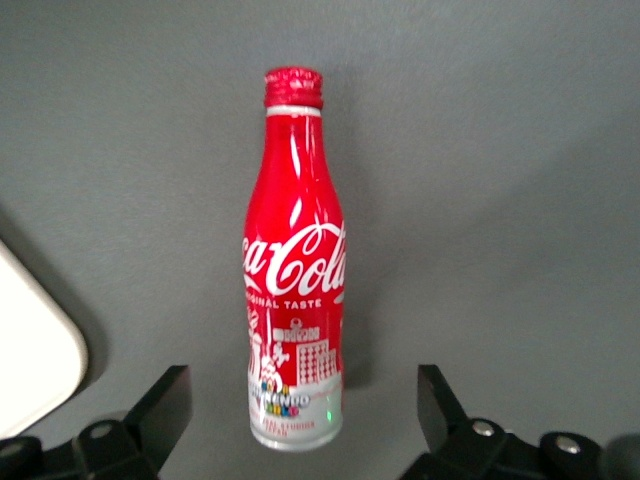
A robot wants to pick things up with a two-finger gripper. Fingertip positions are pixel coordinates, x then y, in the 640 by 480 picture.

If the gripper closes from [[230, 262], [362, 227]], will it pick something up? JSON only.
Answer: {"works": true}

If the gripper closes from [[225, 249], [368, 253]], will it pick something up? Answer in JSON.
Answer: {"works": true}

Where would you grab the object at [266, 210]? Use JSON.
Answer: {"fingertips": [[229, 258], [364, 258]]}

